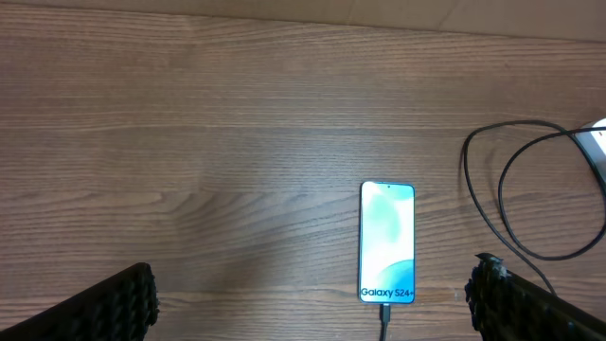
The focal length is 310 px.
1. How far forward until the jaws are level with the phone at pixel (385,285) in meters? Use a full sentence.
The forward offset of the phone at pixel (385,285) from the gripper's fingertips along the tool axis is 0.224 m.
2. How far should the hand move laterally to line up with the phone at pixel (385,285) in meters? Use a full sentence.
The TCP must translate sideways to align with the phone at pixel (385,285), by 0.107 m to the right.
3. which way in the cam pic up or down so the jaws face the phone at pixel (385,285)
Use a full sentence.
In image space, the end effector points at the phone at pixel (385,285) after moving down.
